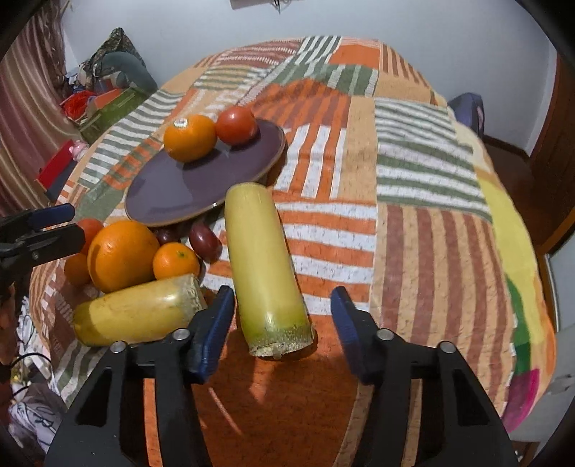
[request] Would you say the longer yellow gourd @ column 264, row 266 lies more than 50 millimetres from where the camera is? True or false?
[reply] True
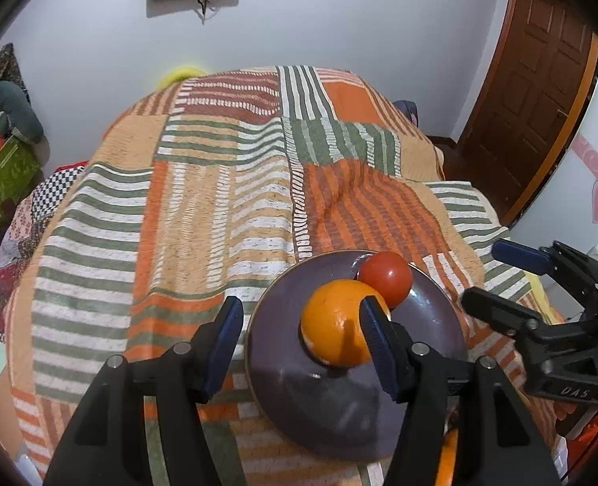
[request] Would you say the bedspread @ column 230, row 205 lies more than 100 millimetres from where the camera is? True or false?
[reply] True
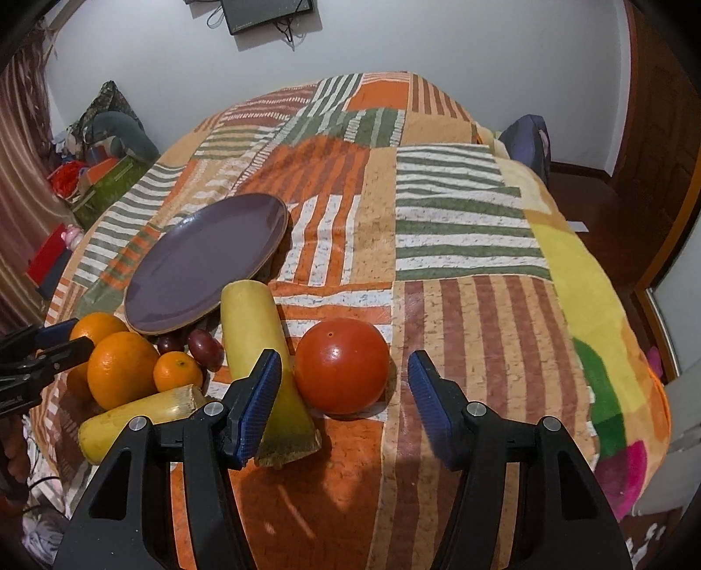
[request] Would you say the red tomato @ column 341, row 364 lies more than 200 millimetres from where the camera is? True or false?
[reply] False
